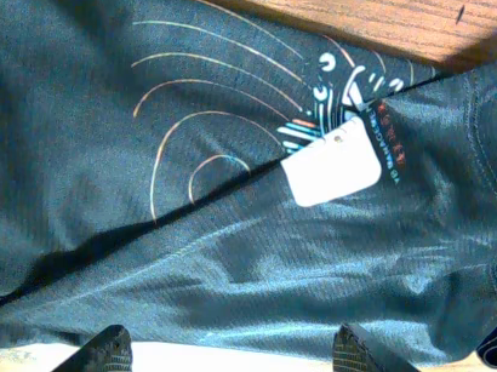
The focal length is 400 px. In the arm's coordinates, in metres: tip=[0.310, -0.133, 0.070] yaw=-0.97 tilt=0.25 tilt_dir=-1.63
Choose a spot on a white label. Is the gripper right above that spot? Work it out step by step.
White label: at (333, 169)
Where the gripper would land: (193, 181)
Error right in the image ≈ 0.054 m
Error up in the image ≈ 0.005 m
Image right, in the arm's axes = (cos(yaw), sin(yaw)) = (cos(-0.97), sin(-0.97)) = (0.565, -0.825)
Image up, in the arm's axes = (-sin(yaw), cos(yaw)) = (0.825, 0.565)
Move = error right * image right + error up * image up = 0.054 * (0.565, -0.825) + 0.005 * (0.825, 0.565) = (0.035, -0.042) m
Goal = tip + move = (0.310, -0.133) + (0.035, -0.042) = (0.345, -0.175) m
Distance to move = sqrt(0.035^2 + (-0.042)^2) = 0.055 m
Lined up (within 0.02 m)? 0.055 >= 0.02, so no
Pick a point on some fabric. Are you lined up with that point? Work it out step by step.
Fabric: at (78, 119)
Where the gripper would land: (193, 181)
Error right in the image ≈ -0.039 m
Error up in the image ≈ 0.028 m
Image right, in the arm's axes = (cos(yaw), sin(yaw)) = (cos(-0.97), sin(-0.97)) = (0.565, -0.825)
Image up, in the arm's axes = (-sin(yaw), cos(yaw)) = (0.825, 0.565)
Move = error right * image right + error up * image up = -0.039 * (0.565, -0.825) + 0.028 * (0.825, 0.565) = (0.001, 0.048) m
Goal = tip + move = (0.310, -0.133) + (0.001, 0.048) = (0.311, -0.085) m
Distance to move = sqrt(0.001^2 + 0.048^2) = 0.048 m
Lined up (within 0.02 m)? 0.048 >= 0.02, so no
